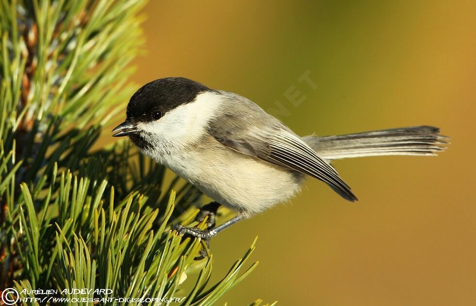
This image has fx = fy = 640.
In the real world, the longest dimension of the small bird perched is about 11.6 centimeters.
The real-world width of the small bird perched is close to 4.2 centimeters.
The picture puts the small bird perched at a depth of 23.0 centimeters.
